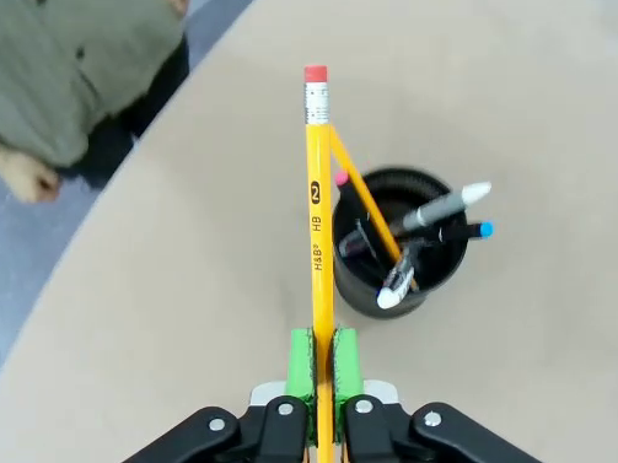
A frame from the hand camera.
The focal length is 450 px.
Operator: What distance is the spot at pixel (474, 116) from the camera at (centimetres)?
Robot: I'd say 38.6 cm.
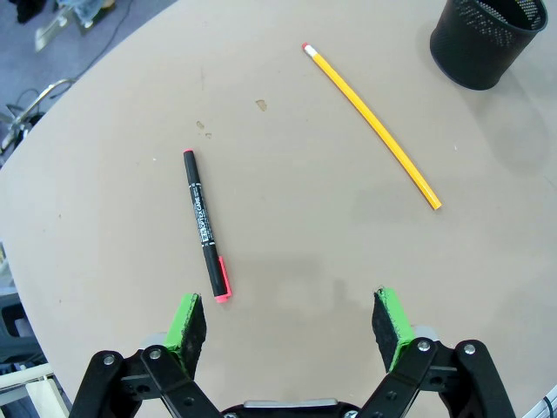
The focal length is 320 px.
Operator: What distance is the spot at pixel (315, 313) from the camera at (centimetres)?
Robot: I'd say 24.1 cm.
